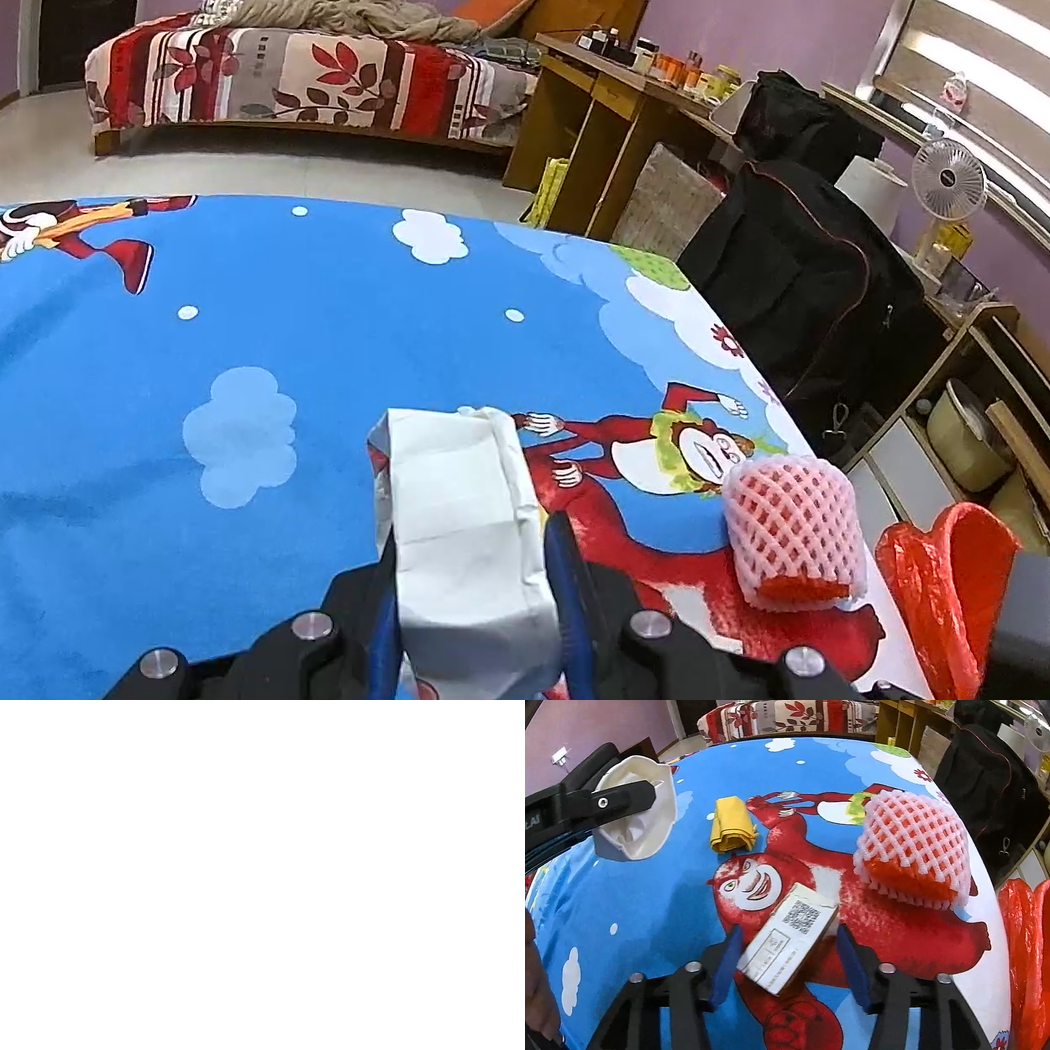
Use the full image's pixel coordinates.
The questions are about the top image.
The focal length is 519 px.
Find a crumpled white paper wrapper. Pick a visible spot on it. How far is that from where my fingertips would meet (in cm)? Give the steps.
Where the fingertips would meet: at (480, 535), depth: about 13.1 cm
Crumpled white paper wrapper: at (462, 521), depth: about 10.5 cm
Ahead = object depth - fingertip depth = 10.5 - 13.1 = -2.6 cm
Right of the fingertips: about -0.4 cm
Down from the fingertips: about -1.0 cm
Straight-line distance = sqrt(ahead^2 + right^2 + down^2) = sqrt((-2.6)^2 + (-0.4)^2 + (-1.0)^2) = 2.8 cm
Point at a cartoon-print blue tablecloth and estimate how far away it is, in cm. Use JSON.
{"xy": [107, 437], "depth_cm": 19.4}
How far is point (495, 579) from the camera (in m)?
0.09
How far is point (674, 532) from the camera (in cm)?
25.0
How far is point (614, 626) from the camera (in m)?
0.08
